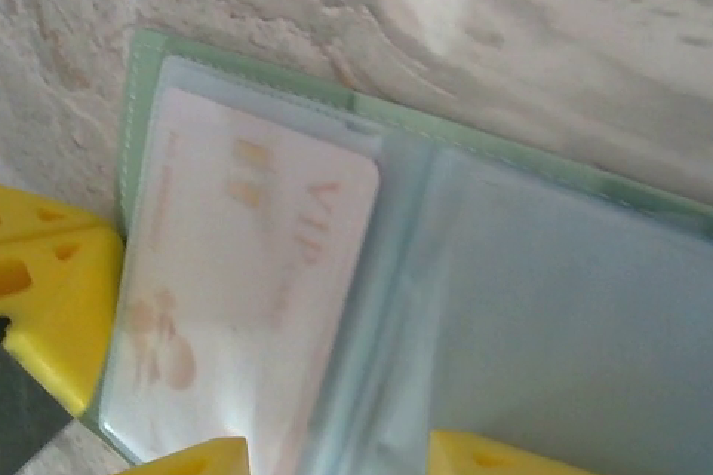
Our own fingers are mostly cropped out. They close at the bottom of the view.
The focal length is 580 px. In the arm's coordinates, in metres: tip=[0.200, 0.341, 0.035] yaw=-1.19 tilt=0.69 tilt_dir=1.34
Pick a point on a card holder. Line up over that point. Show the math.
Card holder: pixel (562, 309)
Spot straight below the gripper: (384, 431)
Offset right in the image ≈ 0.031 m
Offset up in the image ≈ 0.025 m
Image right, in the arm's axes = (cos(yaw), sin(yaw)) = (cos(-1.19), sin(-1.19)) = (0.372, -0.928)
Image up, in the arm's axes = (-sin(yaw), cos(yaw)) = (0.928, 0.372)
Move = offset right · image right + offset up · image up = 0.031 · (0.372, -0.928) + 0.025 · (0.928, 0.372) = (0.035, -0.019) m
Target = tip + move = (0.200, 0.341) + (0.035, -0.019) = (0.235, 0.322) m
Length of the move = √(0.035² + (-0.019)²) = 0.040 m
Lined up before the move (within 0.02 m)? 0.040 ≥ 0.02, so no
